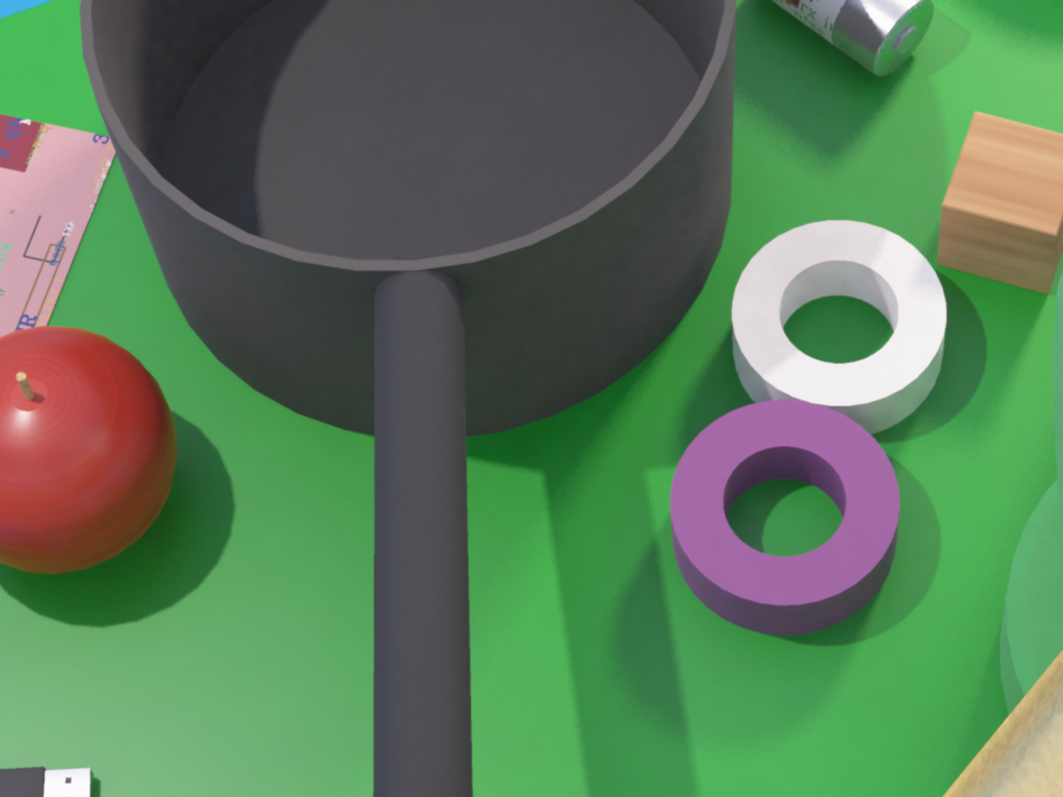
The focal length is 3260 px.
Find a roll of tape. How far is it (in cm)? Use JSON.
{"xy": [849, 273], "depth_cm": 88.5}
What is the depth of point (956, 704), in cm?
83.8
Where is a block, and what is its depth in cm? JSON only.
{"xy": [1005, 205], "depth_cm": 87.0}
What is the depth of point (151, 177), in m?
0.82
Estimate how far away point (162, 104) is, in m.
0.92
